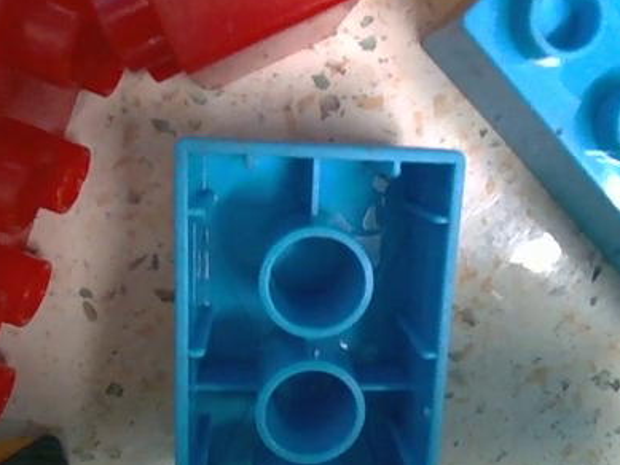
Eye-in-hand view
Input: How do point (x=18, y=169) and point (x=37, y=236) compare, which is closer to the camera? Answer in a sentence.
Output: Between point (x=37, y=236) and point (x=18, y=169), the nearer to the camera turns out to be point (x=18, y=169).
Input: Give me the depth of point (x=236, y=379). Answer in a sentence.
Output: Point (x=236, y=379) appears at a camera distance of 8.3 centimeters.
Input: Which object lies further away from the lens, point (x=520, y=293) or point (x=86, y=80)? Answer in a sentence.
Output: Depth comparison of point (x=520, y=293) and point (x=86, y=80): the farther is point (x=520, y=293).
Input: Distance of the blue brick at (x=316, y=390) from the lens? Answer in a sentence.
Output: The z-distance from the camera to the blue brick at (x=316, y=390) is 8.4 centimeters.
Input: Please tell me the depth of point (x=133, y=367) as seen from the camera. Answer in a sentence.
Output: Seen from the camera, point (x=133, y=367) lies at a depth of 9.4 centimeters.
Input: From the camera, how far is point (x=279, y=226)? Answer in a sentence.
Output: Point (x=279, y=226) lies at roughly 8.3 centimeters from the camera.
